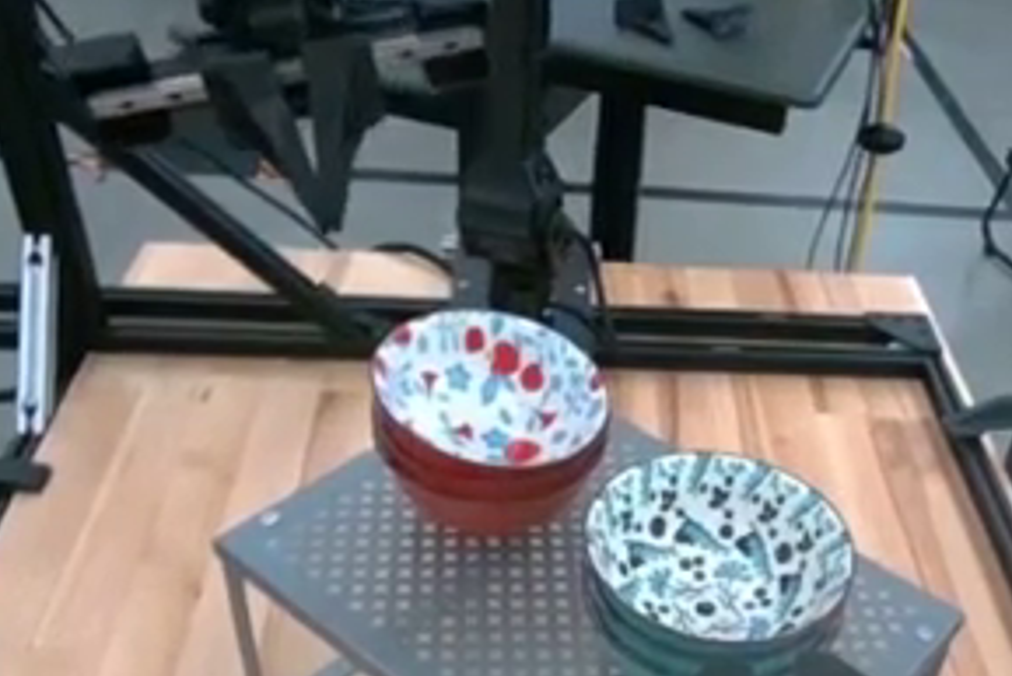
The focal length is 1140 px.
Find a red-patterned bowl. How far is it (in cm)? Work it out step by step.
Location: (484, 380)
Edge pixels: (376, 390), (604, 390)
Span in the image = 604 - 376 = 228 px
True span ≈ 11.4 cm
Distance = focal length · true span / span in the image = 1140 · 11.4 / 228 = 57.0 cm
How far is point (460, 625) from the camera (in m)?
0.55
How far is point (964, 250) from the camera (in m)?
2.99
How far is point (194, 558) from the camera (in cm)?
76.3
